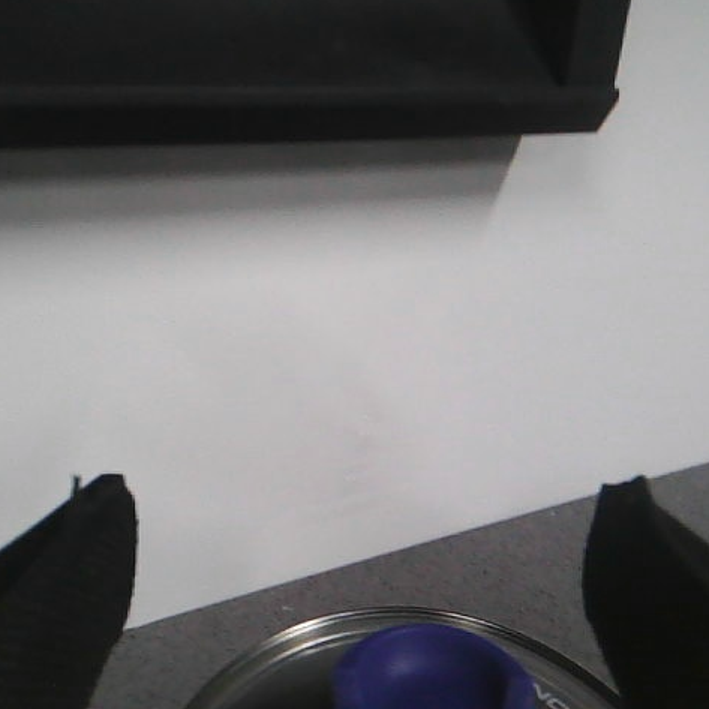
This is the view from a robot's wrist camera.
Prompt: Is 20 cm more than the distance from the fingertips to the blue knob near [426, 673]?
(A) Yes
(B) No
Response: A

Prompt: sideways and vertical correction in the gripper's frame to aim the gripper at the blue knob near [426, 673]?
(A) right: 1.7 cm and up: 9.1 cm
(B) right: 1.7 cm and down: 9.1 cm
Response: B

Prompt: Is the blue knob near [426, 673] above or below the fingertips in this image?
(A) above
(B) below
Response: B

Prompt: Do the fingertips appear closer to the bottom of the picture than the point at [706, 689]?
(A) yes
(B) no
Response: B

